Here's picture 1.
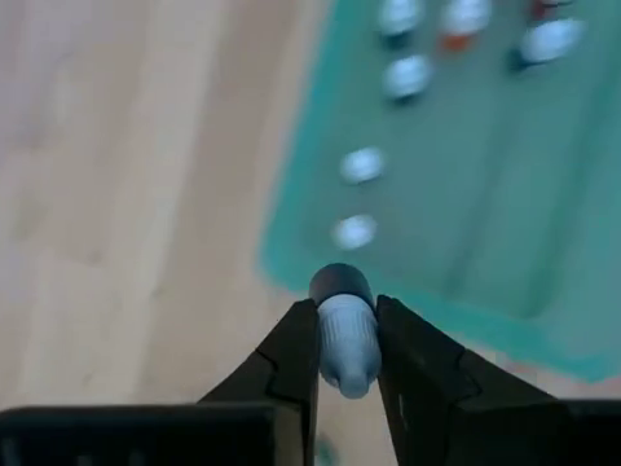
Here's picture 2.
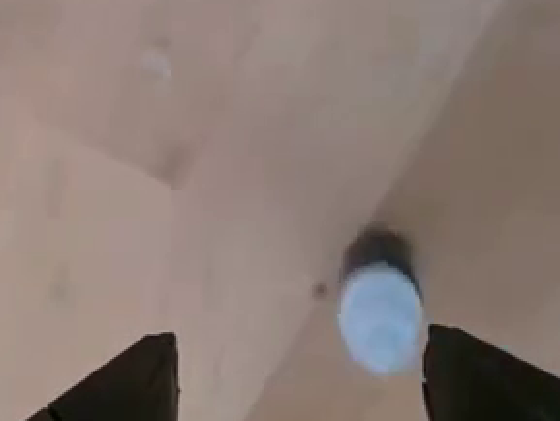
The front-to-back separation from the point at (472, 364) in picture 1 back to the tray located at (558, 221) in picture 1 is 19.7 cm.
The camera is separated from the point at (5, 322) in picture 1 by 31.5 cm.
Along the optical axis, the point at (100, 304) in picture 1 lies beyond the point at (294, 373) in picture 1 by 23.9 cm.
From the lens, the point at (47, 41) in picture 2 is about 16.7 cm away.
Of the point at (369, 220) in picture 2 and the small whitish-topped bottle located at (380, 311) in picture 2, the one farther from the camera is the point at (369, 220) in picture 2.
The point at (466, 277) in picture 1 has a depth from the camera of 27.5 cm.
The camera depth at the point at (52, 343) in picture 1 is 31.1 cm.
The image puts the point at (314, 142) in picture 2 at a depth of 16.5 cm.
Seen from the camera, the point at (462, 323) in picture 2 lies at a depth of 17.2 cm.
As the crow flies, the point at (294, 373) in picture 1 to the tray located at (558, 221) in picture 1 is 25.8 cm.
